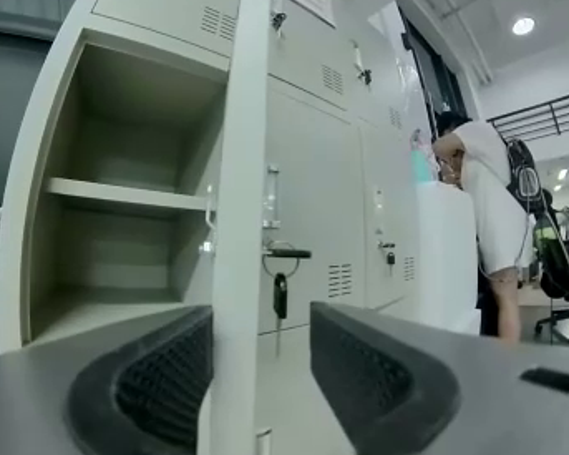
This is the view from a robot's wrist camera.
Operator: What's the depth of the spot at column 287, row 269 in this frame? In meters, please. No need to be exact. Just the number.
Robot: 0.42
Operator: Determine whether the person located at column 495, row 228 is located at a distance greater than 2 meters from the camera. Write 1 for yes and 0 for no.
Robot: 0
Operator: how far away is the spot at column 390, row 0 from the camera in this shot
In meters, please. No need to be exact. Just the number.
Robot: 1.20
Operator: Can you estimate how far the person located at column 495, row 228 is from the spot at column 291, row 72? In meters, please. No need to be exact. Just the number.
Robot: 1.14
